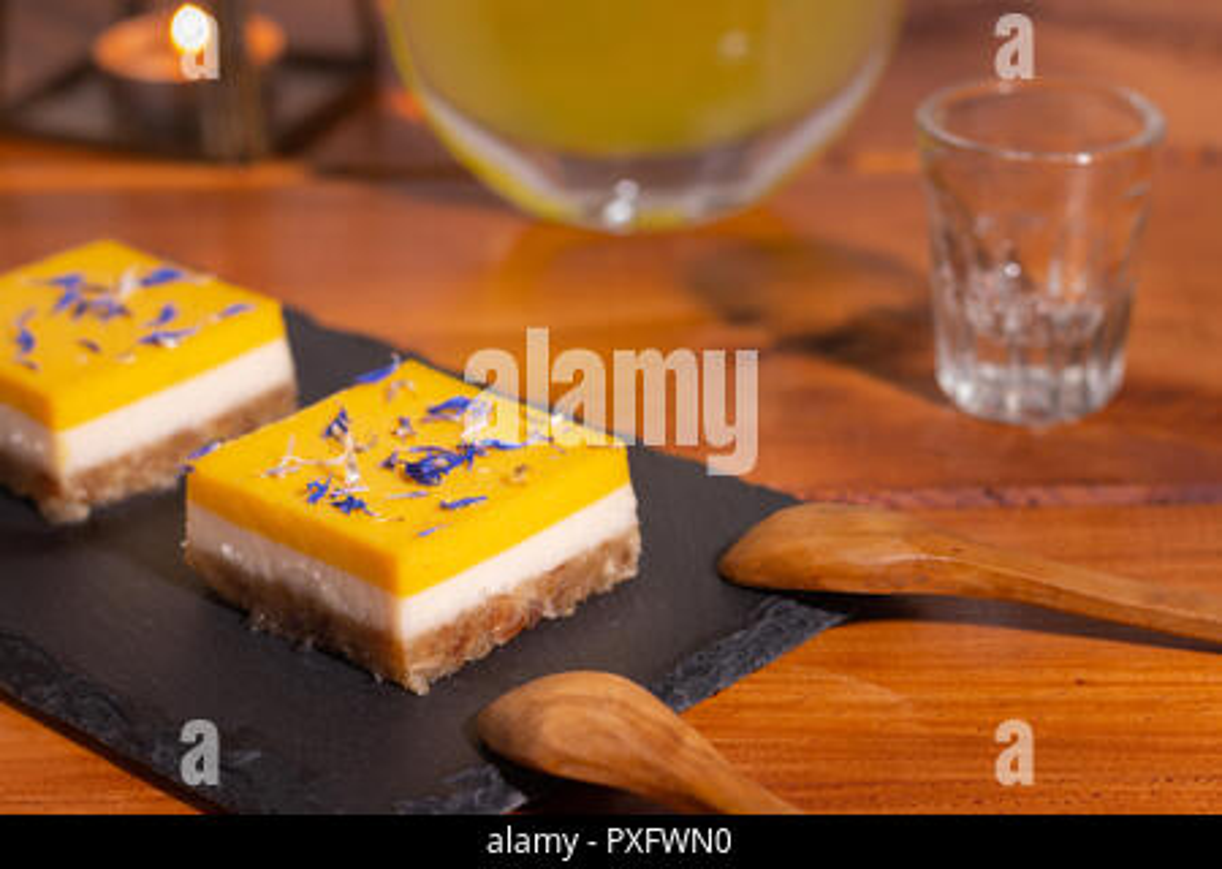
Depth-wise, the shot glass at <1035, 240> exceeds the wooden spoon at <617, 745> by 113 millimetres.
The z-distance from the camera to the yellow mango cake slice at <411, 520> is 427 millimetres.
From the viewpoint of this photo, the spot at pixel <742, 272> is 575 millimetres away.
